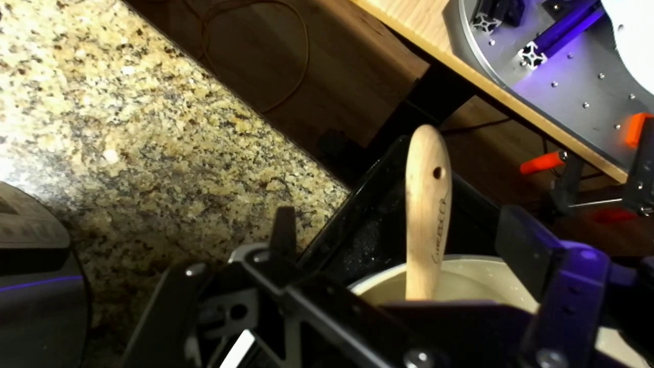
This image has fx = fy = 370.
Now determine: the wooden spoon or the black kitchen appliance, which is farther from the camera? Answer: black kitchen appliance
